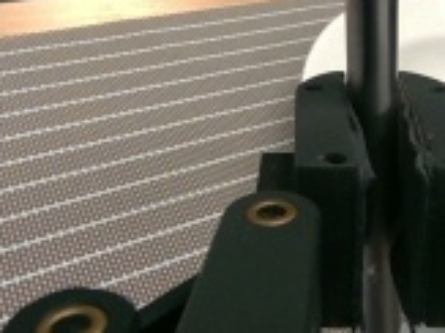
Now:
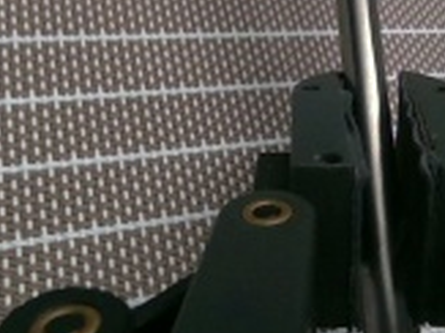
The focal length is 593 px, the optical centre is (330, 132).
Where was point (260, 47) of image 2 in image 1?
[147, 161]
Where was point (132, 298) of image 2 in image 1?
[99, 284]
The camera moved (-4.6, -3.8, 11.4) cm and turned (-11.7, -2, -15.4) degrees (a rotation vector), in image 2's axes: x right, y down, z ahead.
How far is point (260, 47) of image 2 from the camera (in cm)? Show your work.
Same point in image 1: (147, 161)
Lens distortion: small
With the camera's turn undone = (147, 161) rotated by (11.7, 2, 15.4) degrees = (181, -7)
Disparity in x = 181 - 260 = -79 px
Pixels from centre = 181 - 330 = -149 px
Depth = (focal length × move right - pixels from centre × move ahead) / disparity = (593 × (-4.6) - (-149) × 11.4) / (-79) = (-2727.8 - (-1698.6)) / (-79) = -1029.2 / (-79) = 13.0 cm
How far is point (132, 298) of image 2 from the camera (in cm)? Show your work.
Same point in image 1: (99, 284)
Lens distortion: small
With the camera's turn undone = (99, 284) rotated by (11.7, 2, 15.4) degrees = (112, 99)
Disparity in y = 99 - 298 = -199 px
Pixels from centre = 99 - 132 = -33 px
Depth = (focal length × move down - pixels from centre × move ahead) / disparity = (593 × (-3.8) - (-33) × 11.4) / (-199) = (-2253.4 - (-376.2)) / (-199) = -1877.2 / (-199) = 9.4 cm
